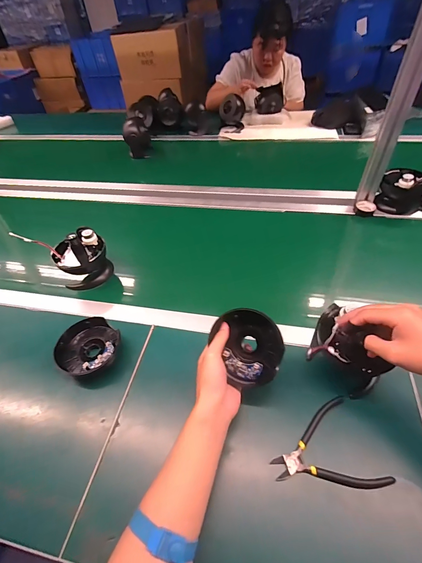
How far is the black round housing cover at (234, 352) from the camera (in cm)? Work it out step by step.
Edge pixels: (240, 308), (240, 389)
Physical size across the view ≈ 12.6 cm
Size in the image = 389 - 308 = 81 px
Focal length ≈ 280 px
Depth = focal length * physical size / size in the image = 280 * 12.6 / 81 = 43.6 cm
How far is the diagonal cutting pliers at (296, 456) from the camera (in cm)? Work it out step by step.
Edge pixels: (330, 399), (385, 487)
Physical size across the view ≈ 14.7 cm
Size in the image = sqrt((385 - 330)^2 + (487 - 399)^2) = 104 px
Depth = focal length * physical size / size in the image = 280 * 14.7 / 104 = 39.6 cm
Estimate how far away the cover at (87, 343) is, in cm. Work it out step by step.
Edge pixels: (54, 346), (118, 346)
Physical size across the view ≈ 12.5 cm
Size in the image = 118 - 54 = 64 px
Depth = focal length * physical size / size in the image = 280 * 12.5 / 64 = 54.7 cm
